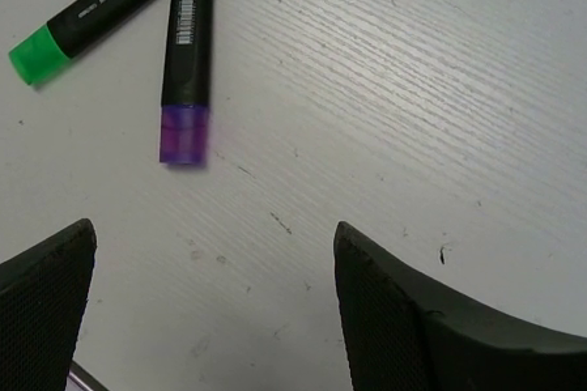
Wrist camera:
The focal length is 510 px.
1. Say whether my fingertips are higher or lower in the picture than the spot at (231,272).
higher
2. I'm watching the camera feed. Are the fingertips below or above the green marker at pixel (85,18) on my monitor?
below
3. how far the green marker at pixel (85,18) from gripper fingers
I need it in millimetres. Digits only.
204
